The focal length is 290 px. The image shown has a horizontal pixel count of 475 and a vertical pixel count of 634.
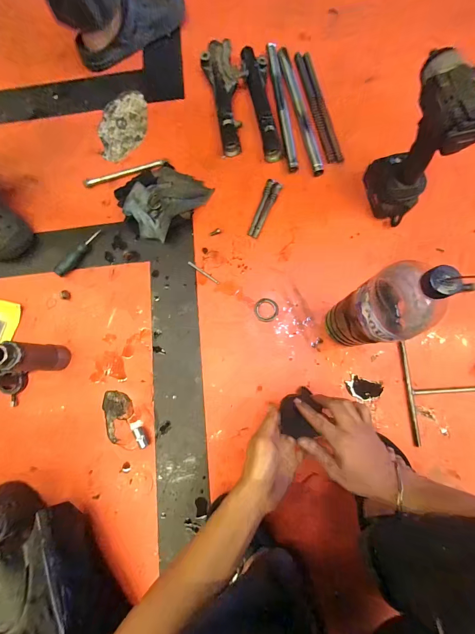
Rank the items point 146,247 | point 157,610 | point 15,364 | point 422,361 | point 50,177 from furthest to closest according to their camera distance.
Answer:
point 50,177, point 146,247, point 422,361, point 15,364, point 157,610

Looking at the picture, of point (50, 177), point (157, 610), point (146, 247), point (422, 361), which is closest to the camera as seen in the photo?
point (157, 610)

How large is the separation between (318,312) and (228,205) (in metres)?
0.312

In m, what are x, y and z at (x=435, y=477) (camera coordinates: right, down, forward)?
(0.369, 0.298, 0.536)

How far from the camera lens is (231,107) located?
683 millimetres

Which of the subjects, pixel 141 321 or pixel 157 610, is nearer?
pixel 157 610

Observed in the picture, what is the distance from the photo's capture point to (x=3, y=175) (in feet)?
2.116

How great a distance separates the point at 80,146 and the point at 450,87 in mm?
791

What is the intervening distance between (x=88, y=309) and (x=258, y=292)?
37.8 cm

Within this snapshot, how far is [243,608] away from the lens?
1.426ft

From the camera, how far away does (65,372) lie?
0.618 meters

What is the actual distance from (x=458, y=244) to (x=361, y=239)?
201mm

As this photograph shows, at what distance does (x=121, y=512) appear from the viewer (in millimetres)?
562

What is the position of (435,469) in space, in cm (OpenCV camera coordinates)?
(37.2, 28.5, 54.0)

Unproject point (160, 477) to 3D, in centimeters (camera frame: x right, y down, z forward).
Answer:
(-15.1, 31.4, 56.4)

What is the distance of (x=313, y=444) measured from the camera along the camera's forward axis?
424 millimetres

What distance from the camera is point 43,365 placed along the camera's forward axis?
55.3 centimetres

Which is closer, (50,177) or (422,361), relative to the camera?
(422,361)

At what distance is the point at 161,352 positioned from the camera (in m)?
0.609

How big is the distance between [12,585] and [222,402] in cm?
42.6

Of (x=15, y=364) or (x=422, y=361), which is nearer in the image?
(x=15, y=364)

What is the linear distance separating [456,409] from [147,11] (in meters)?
1.136

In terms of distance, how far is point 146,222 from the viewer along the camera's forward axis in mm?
594
